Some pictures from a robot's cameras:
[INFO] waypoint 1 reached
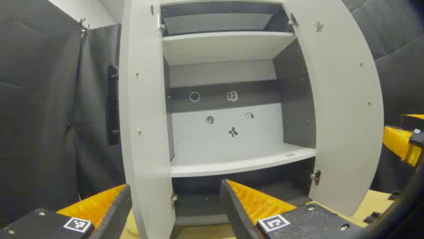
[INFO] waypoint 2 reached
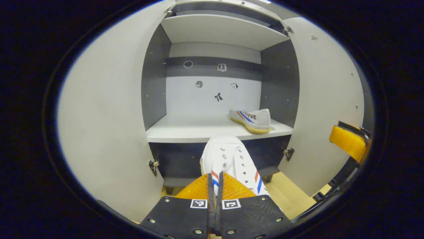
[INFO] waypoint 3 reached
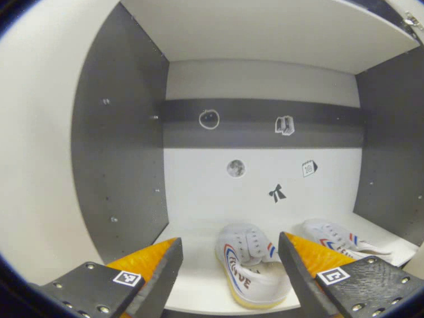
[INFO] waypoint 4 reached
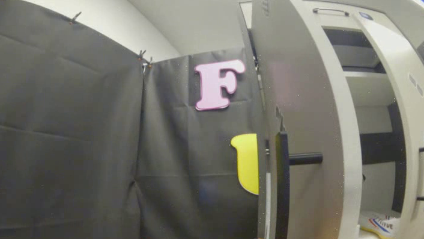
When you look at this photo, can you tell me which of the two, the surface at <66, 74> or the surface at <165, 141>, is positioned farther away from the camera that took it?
surface at <165, 141>
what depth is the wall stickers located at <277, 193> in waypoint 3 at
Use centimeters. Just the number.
41.1
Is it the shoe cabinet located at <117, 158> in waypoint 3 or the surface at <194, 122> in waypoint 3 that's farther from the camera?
surface at <194, 122> in waypoint 3
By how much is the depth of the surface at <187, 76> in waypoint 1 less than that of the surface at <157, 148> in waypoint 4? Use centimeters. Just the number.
27.6
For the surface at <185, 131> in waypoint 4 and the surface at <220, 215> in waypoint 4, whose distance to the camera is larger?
surface at <185, 131> in waypoint 4
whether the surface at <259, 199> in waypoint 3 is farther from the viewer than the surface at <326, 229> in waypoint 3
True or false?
true
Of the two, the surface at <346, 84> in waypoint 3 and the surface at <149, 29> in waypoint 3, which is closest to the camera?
surface at <149, 29> in waypoint 3
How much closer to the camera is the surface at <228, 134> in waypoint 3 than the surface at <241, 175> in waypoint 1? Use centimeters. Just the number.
31.5
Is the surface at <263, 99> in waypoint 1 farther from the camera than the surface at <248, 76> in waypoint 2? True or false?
true
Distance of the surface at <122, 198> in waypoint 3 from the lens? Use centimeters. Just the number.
24.3
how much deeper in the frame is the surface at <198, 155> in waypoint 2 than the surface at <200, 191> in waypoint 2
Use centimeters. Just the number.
38.5
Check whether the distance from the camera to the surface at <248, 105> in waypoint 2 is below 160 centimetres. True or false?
true
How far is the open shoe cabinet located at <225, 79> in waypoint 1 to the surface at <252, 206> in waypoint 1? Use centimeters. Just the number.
66.8
